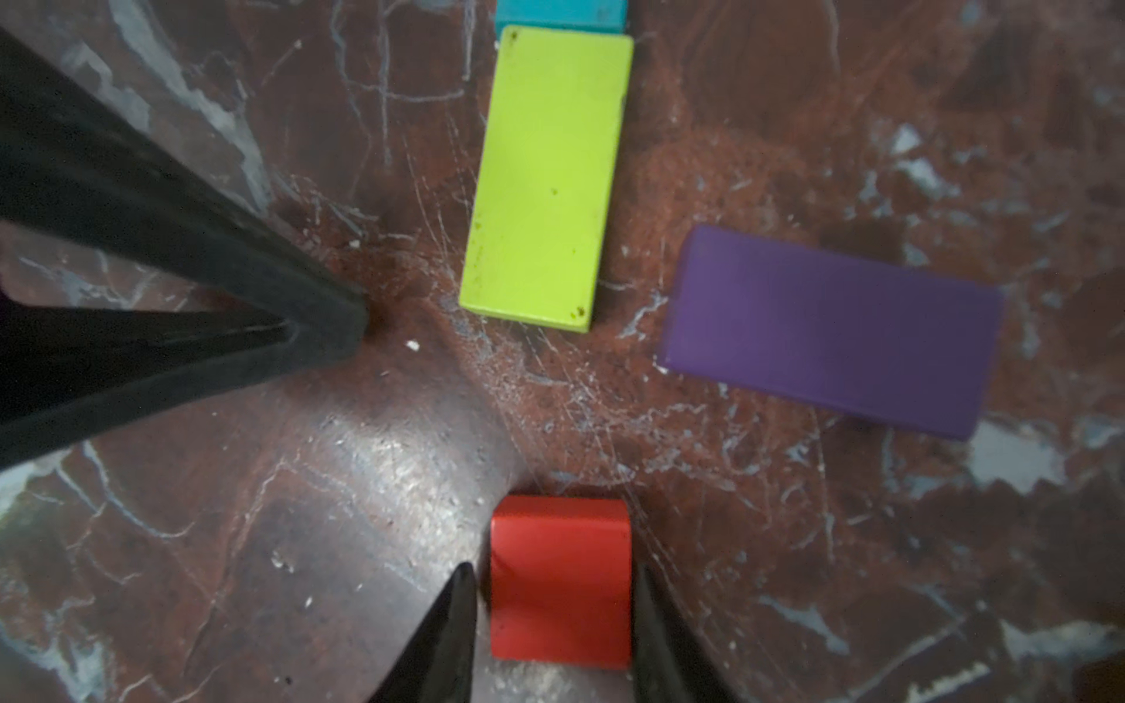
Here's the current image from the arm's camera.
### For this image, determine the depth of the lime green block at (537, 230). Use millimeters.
About 86 millimeters.

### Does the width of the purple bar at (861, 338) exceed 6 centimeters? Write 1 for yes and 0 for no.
0

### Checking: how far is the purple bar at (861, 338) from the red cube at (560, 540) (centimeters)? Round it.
About 7 centimeters.

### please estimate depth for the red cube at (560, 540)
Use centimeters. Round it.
About 8 centimeters.

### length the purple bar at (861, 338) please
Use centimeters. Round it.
About 6 centimeters.

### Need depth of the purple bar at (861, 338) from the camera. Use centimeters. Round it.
About 8 centimeters.

